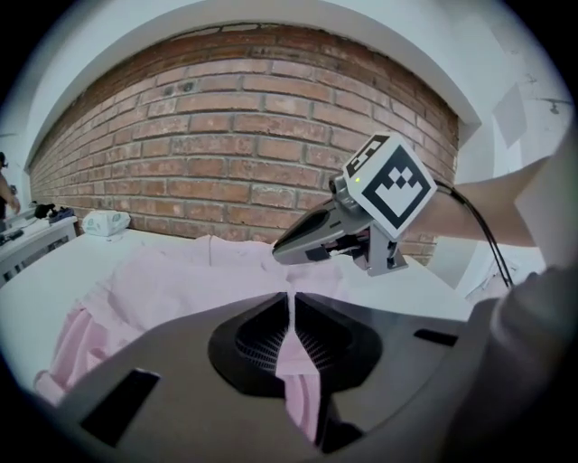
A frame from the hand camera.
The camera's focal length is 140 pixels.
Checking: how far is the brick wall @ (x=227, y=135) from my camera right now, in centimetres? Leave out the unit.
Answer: 27.8
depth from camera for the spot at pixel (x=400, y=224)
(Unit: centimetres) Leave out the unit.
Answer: 8.7
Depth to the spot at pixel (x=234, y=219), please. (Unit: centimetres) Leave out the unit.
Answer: 34.8
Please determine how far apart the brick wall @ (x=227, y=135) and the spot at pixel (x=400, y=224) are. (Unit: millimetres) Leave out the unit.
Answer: 378
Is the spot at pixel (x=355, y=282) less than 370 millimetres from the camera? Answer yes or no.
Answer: yes
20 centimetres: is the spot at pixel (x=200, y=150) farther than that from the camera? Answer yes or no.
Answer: yes
